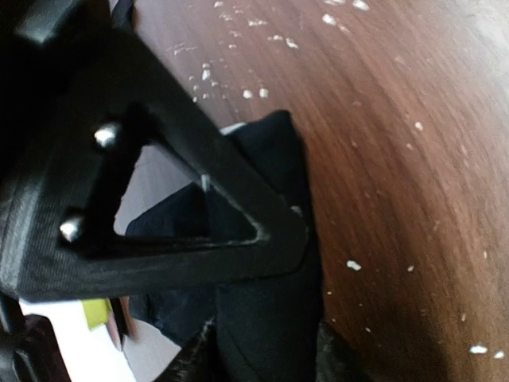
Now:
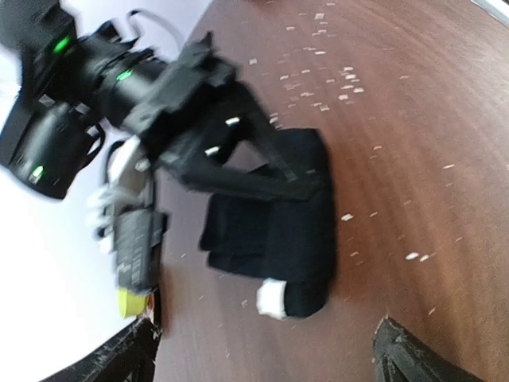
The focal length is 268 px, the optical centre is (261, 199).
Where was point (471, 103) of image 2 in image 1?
out of view
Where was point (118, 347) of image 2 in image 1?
on the gripper
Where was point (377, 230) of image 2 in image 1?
[416, 299]
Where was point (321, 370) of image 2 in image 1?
out of view
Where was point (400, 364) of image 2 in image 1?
on the gripper
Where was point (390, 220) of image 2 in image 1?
[446, 284]
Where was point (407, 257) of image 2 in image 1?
[468, 351]
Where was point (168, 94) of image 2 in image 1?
out of view
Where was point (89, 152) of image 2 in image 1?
moved
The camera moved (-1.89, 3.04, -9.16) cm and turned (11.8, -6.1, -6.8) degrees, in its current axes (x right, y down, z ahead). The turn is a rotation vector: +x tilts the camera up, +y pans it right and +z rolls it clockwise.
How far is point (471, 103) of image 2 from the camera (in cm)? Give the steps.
In image 1: out of view, so can't triangulate
Depth ~ 10.6 cm
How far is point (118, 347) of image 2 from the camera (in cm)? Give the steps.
In image 1: it moves with the camera, so can't triangulate
Depth ~ 6.8 cm
